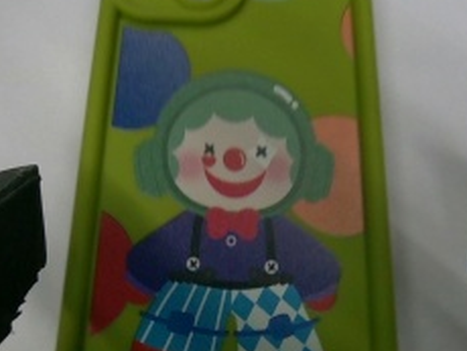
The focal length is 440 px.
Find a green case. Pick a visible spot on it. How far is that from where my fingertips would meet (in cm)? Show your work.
Where the fingertips would meet: at (248, 173), depth: about 11.2 cm
Green case: at (230, 285), depth: about 10.1 cm
Forward = object depth - fingertip depth = 10.1 - 11.2 = -1.1 cm
Right of the fingertips: about -0.5 cm
Down from the fingertips: about 2.5 cm
Total distance = sqrt(forward^2 + right^2 + down^2) = sqrt((-1.1)^2 + (-0.5)^2 + 2.5^2) = 2.8 cm
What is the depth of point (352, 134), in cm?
11.1
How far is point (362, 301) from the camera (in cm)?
9.9
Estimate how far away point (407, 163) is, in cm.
11.9
